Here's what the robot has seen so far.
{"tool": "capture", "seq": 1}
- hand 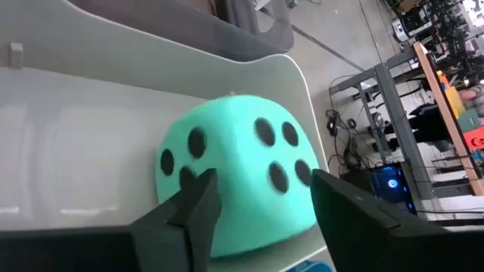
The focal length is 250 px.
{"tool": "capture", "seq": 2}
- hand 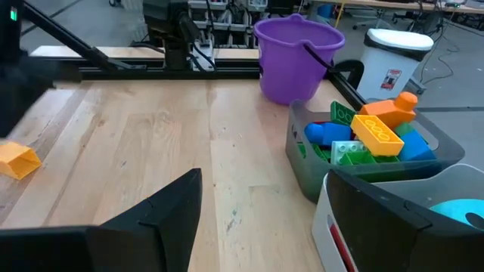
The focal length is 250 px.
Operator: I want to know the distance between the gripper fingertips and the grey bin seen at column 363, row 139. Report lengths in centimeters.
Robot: 23.9cm.
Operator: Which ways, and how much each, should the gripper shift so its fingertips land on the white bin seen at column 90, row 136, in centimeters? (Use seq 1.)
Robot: 10.2cm left, then 0.6cm up, then 4.0cm forward.
